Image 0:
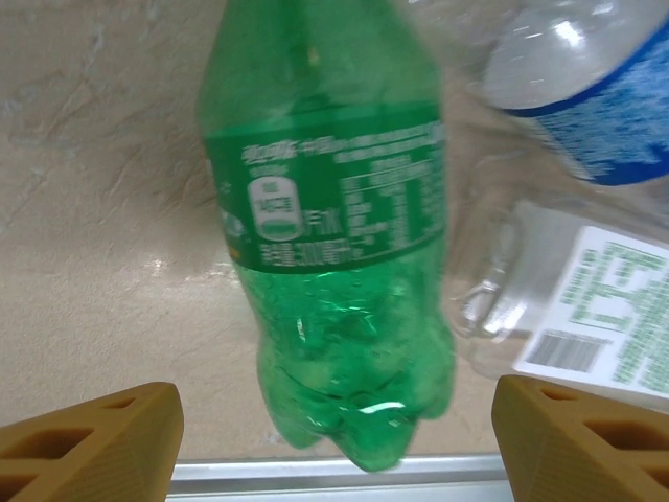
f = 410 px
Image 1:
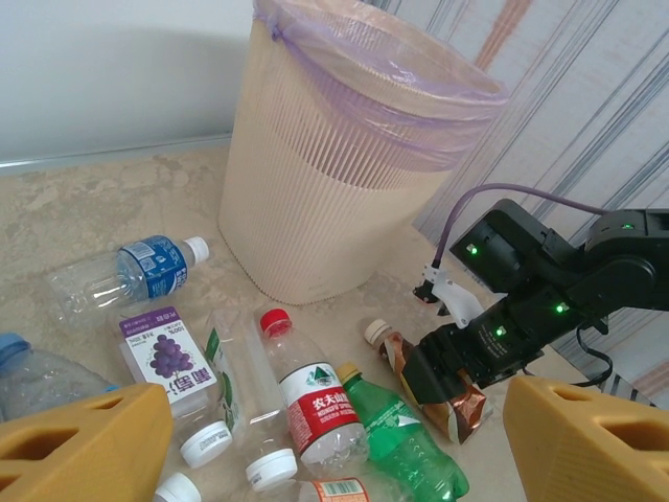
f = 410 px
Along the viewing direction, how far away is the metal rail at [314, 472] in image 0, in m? about 0.184 m
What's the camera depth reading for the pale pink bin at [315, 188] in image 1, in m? about 0.394 m
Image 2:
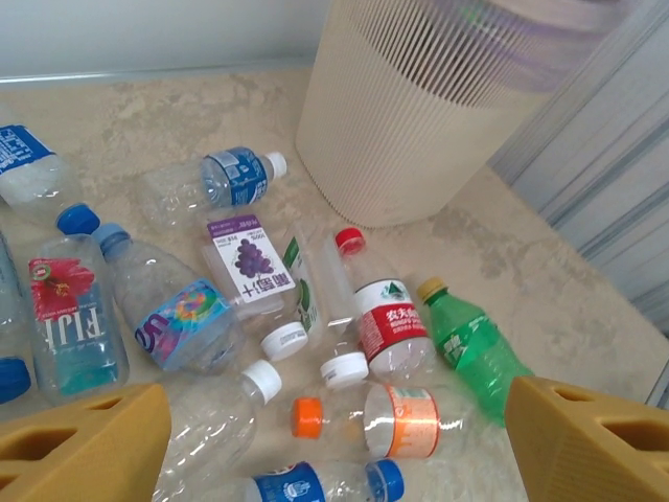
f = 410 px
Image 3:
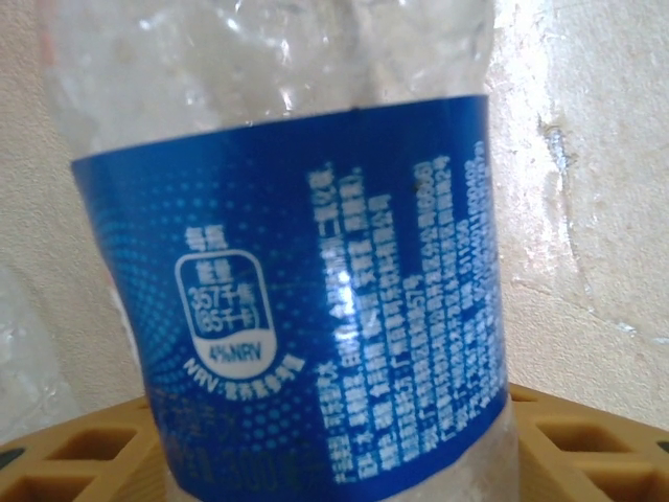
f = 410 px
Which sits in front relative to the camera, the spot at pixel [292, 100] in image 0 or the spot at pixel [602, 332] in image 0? the spot at pixel [292, 100] in image 0
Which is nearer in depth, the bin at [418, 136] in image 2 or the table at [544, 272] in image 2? the bin
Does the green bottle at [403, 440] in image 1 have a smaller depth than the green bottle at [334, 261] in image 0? no
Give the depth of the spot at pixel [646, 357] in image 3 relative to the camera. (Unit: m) about 0.101 m
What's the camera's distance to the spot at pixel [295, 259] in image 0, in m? about 0.091 m
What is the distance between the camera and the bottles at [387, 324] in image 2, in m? about 0.365 m
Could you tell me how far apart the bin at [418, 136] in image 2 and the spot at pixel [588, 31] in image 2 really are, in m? about 0.162 m
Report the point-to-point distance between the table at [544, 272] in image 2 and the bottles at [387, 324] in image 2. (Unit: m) about 0.350 m
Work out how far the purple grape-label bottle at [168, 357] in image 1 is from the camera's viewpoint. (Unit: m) about 0.363 m
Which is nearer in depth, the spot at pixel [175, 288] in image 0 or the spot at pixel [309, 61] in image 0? the spot at pixel [309, 61] in image 0
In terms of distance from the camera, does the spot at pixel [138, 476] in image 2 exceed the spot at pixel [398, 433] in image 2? no
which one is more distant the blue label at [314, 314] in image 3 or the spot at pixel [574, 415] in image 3 the spot at pixel [574, 415] in image 3
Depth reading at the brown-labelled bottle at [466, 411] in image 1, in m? about 0.415 m
